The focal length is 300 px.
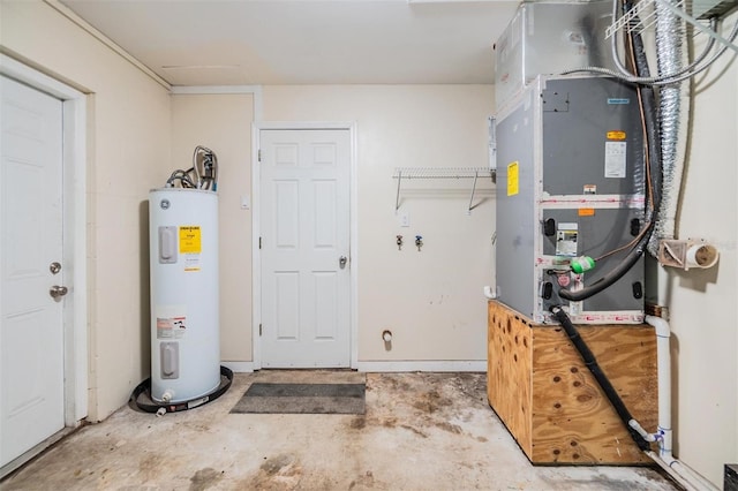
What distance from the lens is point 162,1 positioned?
164 cm

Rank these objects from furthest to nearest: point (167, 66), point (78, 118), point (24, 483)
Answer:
1. point (167, 66)
2. point (78, 118)
3. point (24, 483)

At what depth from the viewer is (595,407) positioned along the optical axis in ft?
5.02

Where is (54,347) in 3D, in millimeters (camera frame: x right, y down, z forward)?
(-1853, 602, 1784)

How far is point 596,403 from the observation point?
1.53m

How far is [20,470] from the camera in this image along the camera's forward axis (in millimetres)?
1548

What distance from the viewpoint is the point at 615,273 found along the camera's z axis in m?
1.43

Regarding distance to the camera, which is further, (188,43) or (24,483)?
(188,43)

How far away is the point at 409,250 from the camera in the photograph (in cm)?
262

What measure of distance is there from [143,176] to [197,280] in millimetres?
950

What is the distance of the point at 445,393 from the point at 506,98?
6.72ft

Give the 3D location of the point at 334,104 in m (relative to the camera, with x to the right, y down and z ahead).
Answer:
(-0.29, -1.21, 2.59)

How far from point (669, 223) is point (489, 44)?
4.91 feet

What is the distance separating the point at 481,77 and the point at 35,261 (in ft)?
10.6

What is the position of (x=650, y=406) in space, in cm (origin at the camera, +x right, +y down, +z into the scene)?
(141, 81, 151)

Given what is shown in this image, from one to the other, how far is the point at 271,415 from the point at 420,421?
974 millimetres

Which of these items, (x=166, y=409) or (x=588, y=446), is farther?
(x=166, y=409)

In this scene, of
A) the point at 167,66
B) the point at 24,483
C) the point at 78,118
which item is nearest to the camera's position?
the point at 24,483

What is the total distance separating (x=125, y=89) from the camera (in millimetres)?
2123

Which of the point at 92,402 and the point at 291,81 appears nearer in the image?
the point at 92,402

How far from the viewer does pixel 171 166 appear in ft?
8.59

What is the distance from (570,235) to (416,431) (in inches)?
55.4

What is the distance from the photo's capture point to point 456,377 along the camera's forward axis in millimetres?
2514
